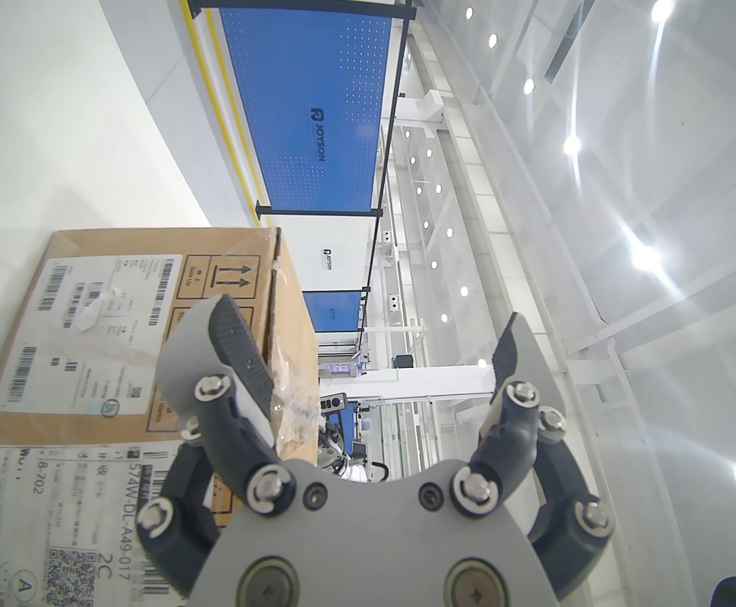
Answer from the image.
Between the spot at pixel 303,189 and the spot at pixel 418,226, the greater distance from the camera belongs to the spot at pixel 418,226.
The camera is separated from the spot at pixel 204,484 by 0.08 metres.
The depth of the spot at pixel 413,213 is 8.69 metres.
Looking at the spot at pixel 333,240 and the spot at pixel 590,26, the one further back is the spot at pixel 590,26.
The camera is separated from the spot at pixel 639,77 by 3.16 metres.
The vector from the spot at pixel 204,484 to the spot at pixel 418,226 has a length of 8.96 metres.
